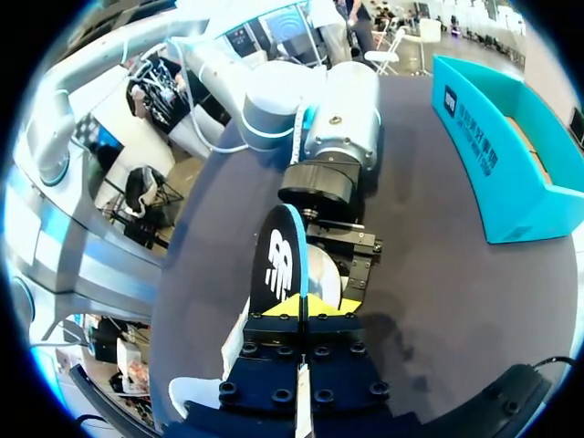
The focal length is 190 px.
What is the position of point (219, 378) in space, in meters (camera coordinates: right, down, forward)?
(-0.139, 0.251, 0.214)

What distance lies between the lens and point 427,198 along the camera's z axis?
0.806 feet

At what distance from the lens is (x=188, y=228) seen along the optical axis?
0.390 meters

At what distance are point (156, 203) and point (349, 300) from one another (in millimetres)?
2581

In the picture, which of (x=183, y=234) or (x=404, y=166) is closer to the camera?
(x=404, y=166)

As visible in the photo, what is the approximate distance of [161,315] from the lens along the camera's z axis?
1.005 ft

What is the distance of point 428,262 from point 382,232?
77 millimetres

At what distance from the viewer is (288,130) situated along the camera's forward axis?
0.296 meters

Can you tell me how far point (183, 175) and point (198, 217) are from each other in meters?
2.364

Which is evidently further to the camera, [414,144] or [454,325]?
[414,144]

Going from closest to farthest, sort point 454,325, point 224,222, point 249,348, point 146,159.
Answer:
point 249,348
point 454,325
point 224,222
point 146,159

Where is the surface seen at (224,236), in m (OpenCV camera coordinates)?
(-0.152, 0.023, 0.338)

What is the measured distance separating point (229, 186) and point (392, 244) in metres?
0.347

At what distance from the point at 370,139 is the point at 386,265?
159mm

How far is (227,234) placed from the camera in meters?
0.338

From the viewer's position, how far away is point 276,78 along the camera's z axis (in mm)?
206

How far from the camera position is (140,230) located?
1.463 metres

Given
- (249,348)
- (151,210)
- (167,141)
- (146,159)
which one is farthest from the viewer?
(167,141)

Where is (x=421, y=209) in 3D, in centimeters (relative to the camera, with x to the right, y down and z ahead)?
(16.8, -2.2, 24.2)

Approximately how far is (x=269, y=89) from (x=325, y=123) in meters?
0.092

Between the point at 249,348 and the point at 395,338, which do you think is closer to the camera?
the point at 249,348

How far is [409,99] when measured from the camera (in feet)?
1.188

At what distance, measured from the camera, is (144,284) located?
0.505 meters
